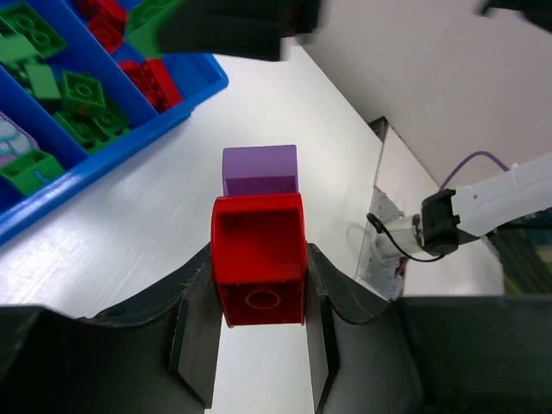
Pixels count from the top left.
Q: If this image were rotated a full 360 degrees, on which side of the green brick at (35, 168) would the red lego brick at (257, 230) be, left or right?
A: right
Q: After spinning the image half a turn, is the green brick at (35, 168) on the right-hand side?
A: yes
Q: Suppose a lens blur is added that grows stronger with distance from the camera. Which of the red lego brick at (257, 230) or the green brick at (35, 168) would be more blurred?
A: the green brick
